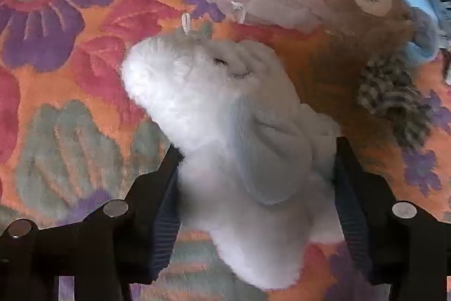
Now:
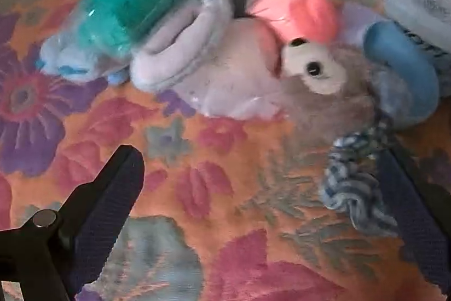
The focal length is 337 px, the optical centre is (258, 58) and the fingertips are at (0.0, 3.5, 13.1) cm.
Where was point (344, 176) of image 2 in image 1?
[385, 89]
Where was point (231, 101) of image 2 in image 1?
[280, 9]
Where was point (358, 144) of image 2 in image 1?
[389, 66]
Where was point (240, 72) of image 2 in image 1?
out of view
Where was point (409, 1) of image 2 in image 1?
out of view
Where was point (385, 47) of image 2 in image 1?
out of view
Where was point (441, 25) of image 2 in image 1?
out of view
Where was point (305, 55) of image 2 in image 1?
out of view
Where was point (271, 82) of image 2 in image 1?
out of view
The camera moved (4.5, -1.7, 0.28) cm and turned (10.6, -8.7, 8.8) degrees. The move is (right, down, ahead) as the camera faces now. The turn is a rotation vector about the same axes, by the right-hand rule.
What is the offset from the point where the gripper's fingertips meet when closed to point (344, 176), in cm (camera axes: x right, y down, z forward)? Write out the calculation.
In image 1: (385, 89)
Lens distortion: noticeable, but triangulation still works here
With the camera's turn undone = (385, 89) rotated by (-10.6, 8.7, -8.8) degrees = (461, 132)
Disparity in x = 461 - 344 = 117 px
Pixels from centre = 461 - 258 = 203 px
Depth = (focal length · move right - pixels from centre · move ahead) / disparity = (337 · 4.5 - 203 · 0.28) / 117 = (1516.5 - 56.84) / 117 = 1459.66 / 117 = 12.5 cm
Right of the camera ≈ 3.4 cm
Down from the camera ≈ 4.7 cm
From the fingertips = (right, down, depth) - fingertips = (3.4, 4.7, 12.5) - (0.0, 3.5, 13.1) = (3.4, 1.2, -0.6) cm
Between the fingers? maybe
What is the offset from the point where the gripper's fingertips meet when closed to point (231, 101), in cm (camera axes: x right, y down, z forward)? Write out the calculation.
In image 1: (280, 9)
Lens distortion: small
With the camera's turn undone = (280, 9) rotated by (-10.6, 8.7, -8.8) degrees = (329, 64)
Disparity in x = 329 - 231 = 98 px
Pixels from centre = 329 - 258 = 71 px
Depth = (focal length · move right - pixels from centre · move ahead) / disparity = (337 · 4.5 - 71 · 0.28) / 98 = (1516.5 - 19.88) / 98 = 1496.62 / 98 = 15.3 cm
Right of the camera = (x - centre x) · depth / focal length = (231 - 258) · 15.3 / 337 = -1.2 cm
Down from the camera = (y - centre y) · depth / focal length = (101 - 58) · 15.3 / 337 = 2.0 cm
From the fingertips = (right, down, depth) - fingertips = (-1.2, 2.0, 15.3) - (0.0, 3.5, 13.1) = (-1.2, -1.5, 2.2) cm
Between the fingers? no
